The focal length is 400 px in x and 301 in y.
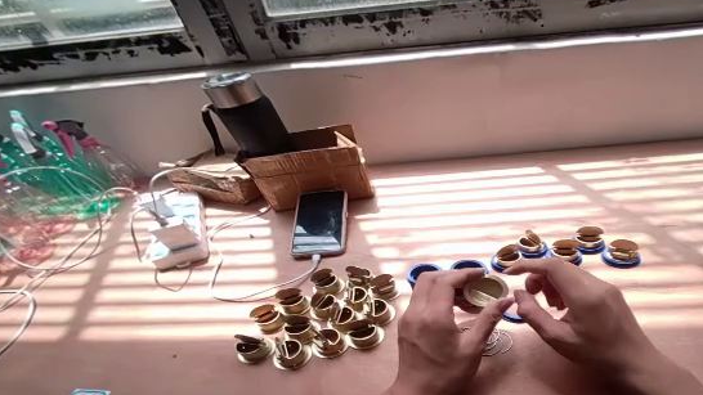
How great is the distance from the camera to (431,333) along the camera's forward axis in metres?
0.30

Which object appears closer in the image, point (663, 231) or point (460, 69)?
point (663, 231)

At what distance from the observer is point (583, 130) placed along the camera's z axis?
0.69 meters

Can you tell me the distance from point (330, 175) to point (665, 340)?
0.53 meters

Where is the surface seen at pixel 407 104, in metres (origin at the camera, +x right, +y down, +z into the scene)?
(0.099, -0.200, 0.731)

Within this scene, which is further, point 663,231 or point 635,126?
point 635,126

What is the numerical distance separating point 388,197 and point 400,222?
9.0 centimetres

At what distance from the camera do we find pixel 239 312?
500 millimetres

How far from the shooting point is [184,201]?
778 mm

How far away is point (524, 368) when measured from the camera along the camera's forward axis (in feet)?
1.08

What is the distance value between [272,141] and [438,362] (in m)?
0.50

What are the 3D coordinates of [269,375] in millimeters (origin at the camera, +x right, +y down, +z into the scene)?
(-87, 243, 398)

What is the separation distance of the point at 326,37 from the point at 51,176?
0.60 m

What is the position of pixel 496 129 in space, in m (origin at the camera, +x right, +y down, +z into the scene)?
(0.255, -0.155, 0.723)

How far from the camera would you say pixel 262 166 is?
2.177 ft

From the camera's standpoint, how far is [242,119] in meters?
0.64

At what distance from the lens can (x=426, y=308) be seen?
316 millimetres

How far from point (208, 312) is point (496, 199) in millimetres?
461

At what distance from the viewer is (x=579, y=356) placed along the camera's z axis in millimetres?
271

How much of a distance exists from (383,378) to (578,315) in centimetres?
20.8

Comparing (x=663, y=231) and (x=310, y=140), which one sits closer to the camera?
(x=663, y=231)
